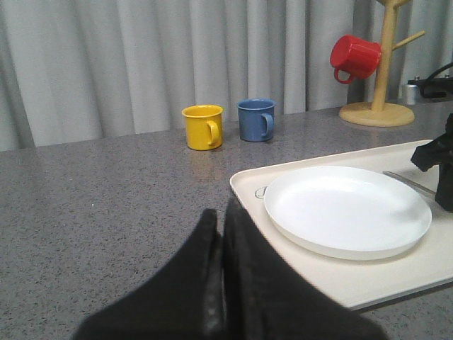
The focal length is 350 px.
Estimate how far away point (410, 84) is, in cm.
41.8
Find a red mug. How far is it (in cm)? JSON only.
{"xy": [356, 56], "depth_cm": 67.1}
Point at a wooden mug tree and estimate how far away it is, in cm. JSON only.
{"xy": [376, 113], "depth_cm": 75.1}
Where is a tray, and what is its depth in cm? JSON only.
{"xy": [359, 285], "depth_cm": 31.4}
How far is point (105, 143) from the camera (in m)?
0.708
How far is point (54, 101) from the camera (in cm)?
68.5
